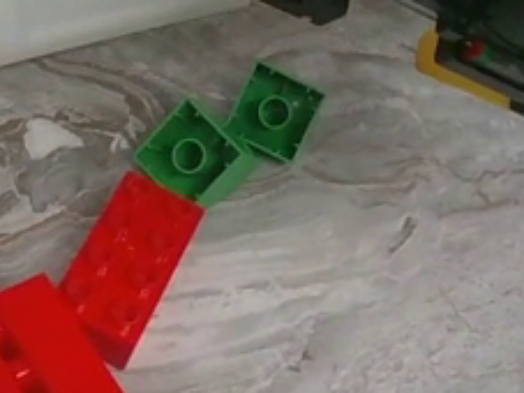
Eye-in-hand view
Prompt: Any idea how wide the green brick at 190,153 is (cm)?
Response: My estimate is 4 centimeters.

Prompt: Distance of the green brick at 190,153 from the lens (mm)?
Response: Roughly 340 millimeters from the viewpoint.

